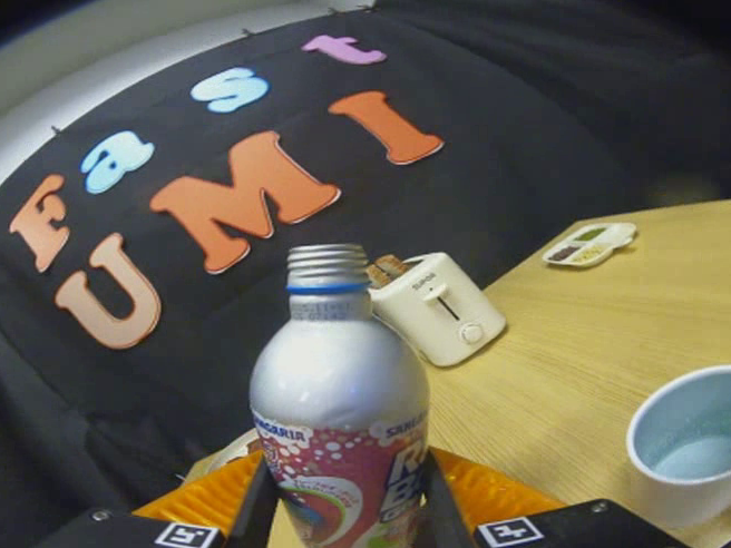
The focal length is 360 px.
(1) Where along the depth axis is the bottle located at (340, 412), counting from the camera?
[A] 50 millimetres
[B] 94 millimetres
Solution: B
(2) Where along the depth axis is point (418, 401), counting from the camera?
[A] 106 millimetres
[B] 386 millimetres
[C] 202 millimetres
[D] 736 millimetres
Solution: A
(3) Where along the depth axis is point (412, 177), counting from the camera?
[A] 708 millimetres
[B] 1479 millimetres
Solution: A
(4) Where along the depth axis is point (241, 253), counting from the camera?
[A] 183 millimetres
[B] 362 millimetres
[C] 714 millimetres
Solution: C
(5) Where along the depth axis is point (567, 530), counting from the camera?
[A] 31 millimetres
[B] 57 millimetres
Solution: B
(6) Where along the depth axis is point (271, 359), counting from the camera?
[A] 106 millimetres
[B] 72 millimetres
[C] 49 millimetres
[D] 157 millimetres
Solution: A
